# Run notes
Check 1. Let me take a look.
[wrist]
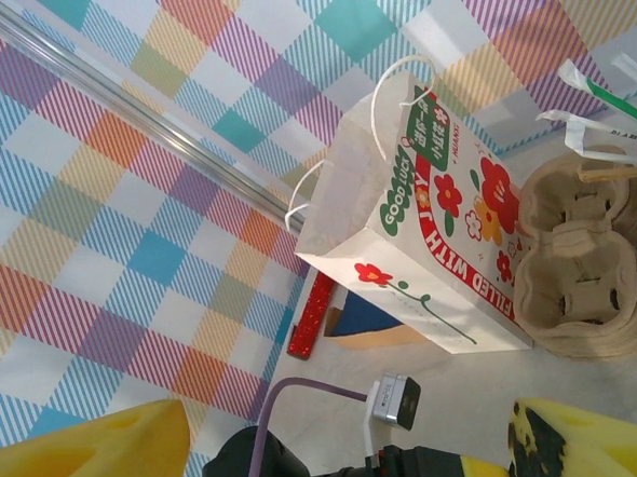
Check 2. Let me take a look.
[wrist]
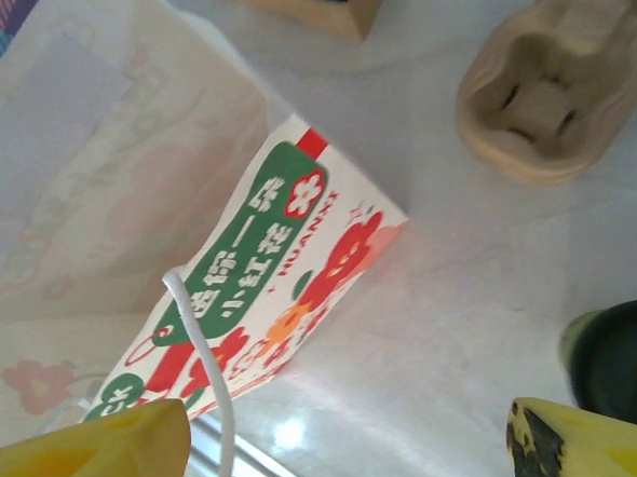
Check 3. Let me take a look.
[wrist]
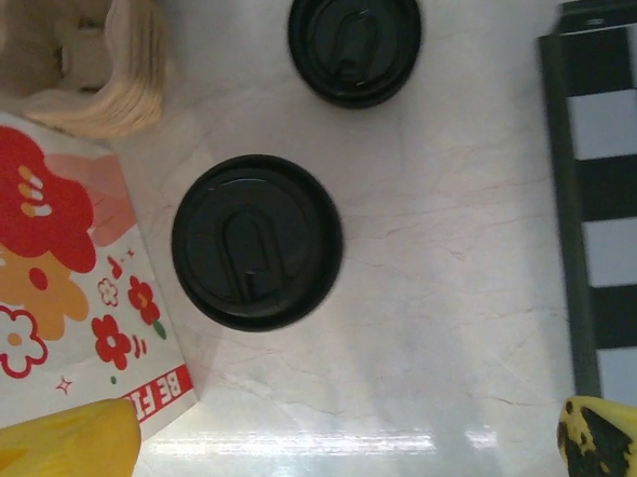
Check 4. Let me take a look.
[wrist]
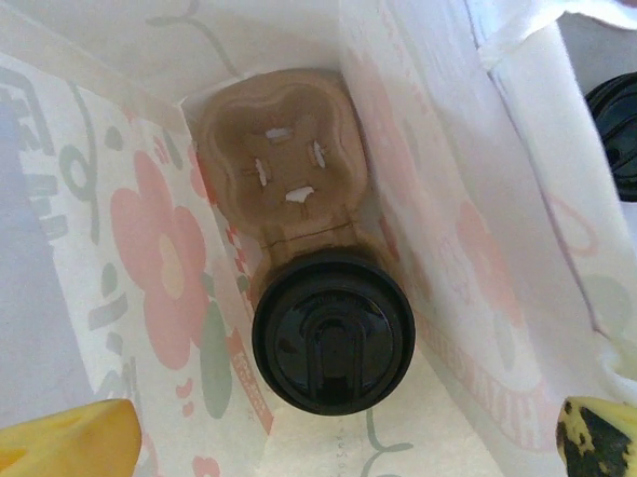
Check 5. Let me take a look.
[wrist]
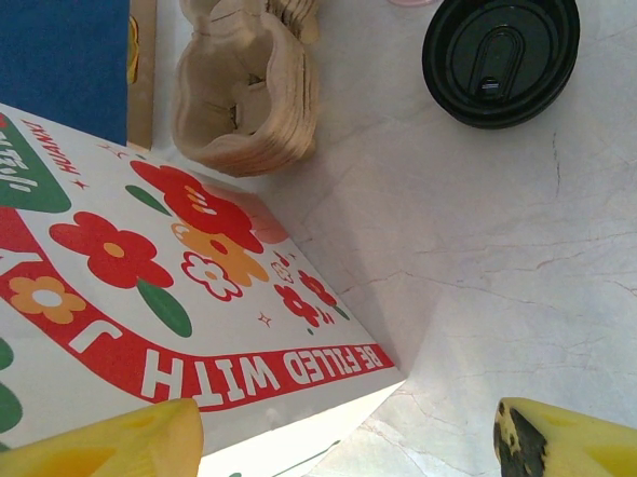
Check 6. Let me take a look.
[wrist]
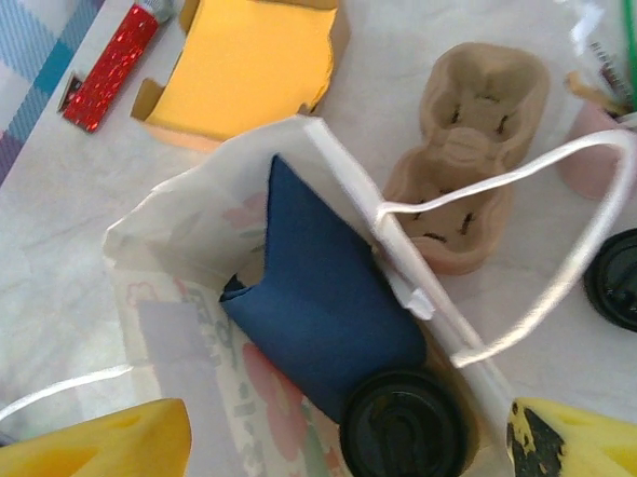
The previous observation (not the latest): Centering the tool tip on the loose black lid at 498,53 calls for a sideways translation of four inches right.
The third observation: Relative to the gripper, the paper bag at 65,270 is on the left.
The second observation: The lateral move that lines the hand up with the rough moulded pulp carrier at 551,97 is six inches right.
